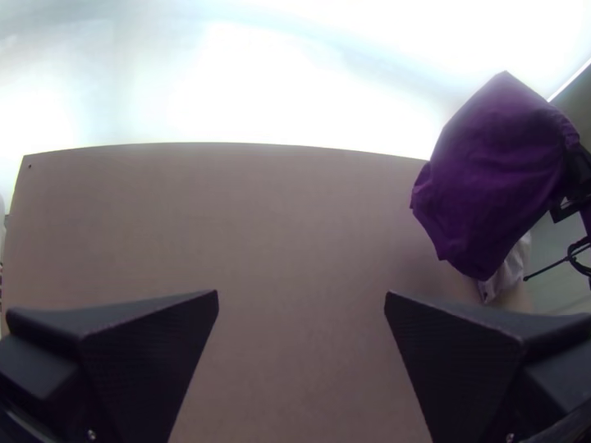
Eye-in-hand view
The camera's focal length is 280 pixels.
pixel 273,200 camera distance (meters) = 0.45
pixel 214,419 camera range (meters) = 0.26
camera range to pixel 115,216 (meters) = 0.33
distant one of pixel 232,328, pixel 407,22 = pixel 407,22
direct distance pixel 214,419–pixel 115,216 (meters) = 0.29
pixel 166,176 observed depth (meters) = 0.39
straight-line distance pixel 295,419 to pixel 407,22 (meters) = 0.74
